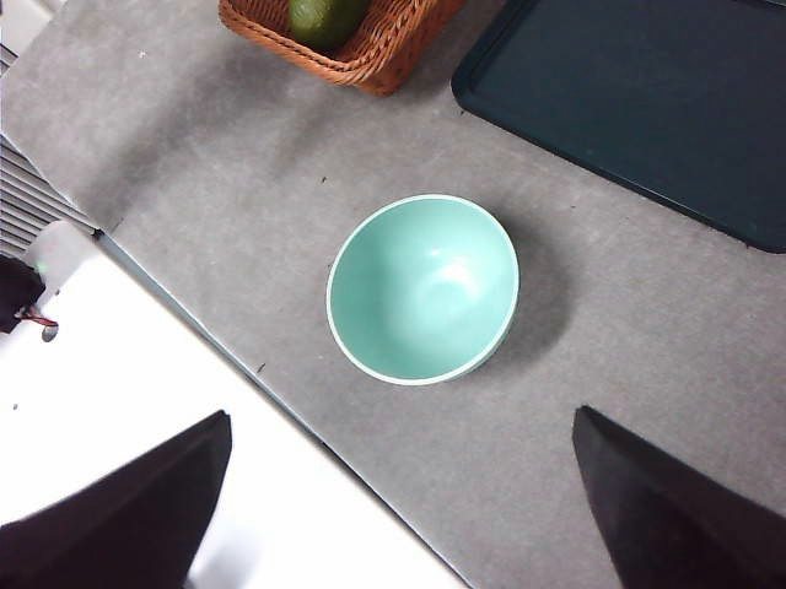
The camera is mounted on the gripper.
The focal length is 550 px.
What gripper opening do I need for the teal bowl? A rough figure will do.
12 cm.

Find the distance between the dark tray and the camera. A rough figure will do.
38 cm.

